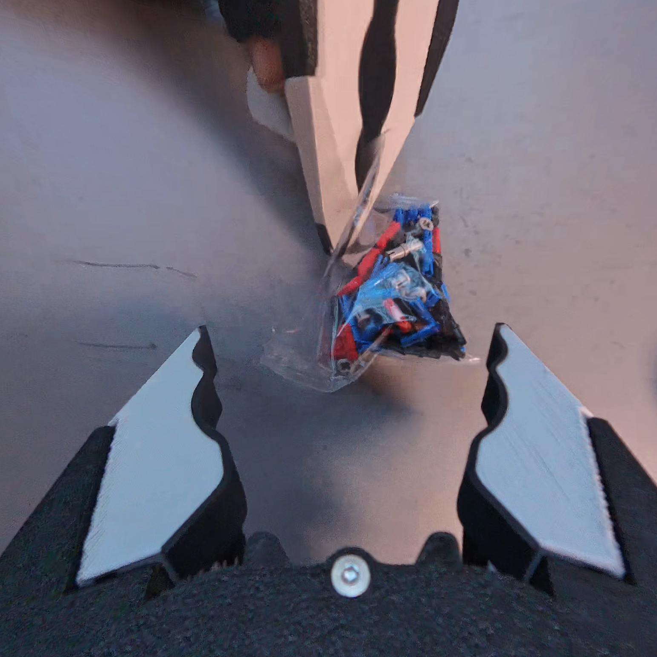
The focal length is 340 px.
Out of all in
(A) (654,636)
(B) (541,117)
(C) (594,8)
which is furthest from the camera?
(C) (594,8)

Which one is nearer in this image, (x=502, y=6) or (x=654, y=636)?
(x=654, y=636)

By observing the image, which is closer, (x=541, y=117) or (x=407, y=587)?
(x=407, y=587)

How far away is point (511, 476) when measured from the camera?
0.07m

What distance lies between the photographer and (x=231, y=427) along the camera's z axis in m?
0.15

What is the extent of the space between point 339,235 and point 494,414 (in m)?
0.10

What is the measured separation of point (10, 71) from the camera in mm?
186

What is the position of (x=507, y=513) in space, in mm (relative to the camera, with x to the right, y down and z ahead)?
(34, 35, 59)

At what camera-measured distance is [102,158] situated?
0.18 meters

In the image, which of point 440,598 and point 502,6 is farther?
point 502,6

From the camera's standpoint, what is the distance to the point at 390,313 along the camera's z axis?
0.14m

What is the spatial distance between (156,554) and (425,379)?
0.426 feet

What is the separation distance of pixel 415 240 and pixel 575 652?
139 mm

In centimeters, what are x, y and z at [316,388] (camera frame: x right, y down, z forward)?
(-0.5, 2.9, 15.7)

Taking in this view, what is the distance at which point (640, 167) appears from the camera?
7.87 inches

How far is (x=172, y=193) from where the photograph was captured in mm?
177

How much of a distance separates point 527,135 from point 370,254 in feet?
0.44

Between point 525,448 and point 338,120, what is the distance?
0.12 metres

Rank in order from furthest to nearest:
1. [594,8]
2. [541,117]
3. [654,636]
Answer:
[594,8]
[541,117]
[654,636]

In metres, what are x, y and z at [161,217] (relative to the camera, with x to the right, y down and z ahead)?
(-0.078, -0.051, 0.173)

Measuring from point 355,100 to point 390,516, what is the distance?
0.17m

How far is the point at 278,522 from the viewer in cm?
14.2

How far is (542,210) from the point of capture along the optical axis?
18.9cm
